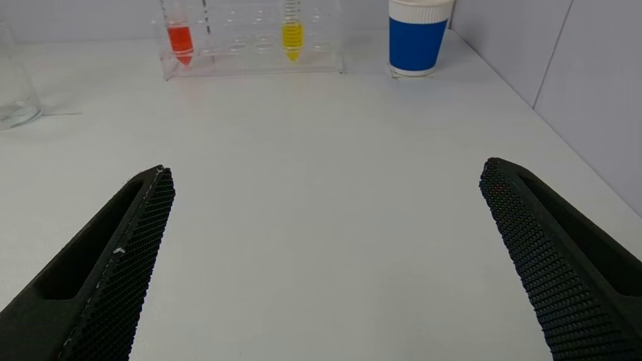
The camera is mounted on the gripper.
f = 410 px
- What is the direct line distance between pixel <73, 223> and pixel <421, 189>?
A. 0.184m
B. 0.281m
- B.
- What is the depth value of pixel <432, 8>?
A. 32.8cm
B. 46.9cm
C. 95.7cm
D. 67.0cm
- B.
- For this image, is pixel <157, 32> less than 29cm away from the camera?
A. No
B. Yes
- A.
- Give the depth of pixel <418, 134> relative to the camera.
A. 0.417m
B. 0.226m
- A.
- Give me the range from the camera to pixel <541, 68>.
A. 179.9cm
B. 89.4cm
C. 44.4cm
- C.
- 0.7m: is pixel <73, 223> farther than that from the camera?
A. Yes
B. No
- B.
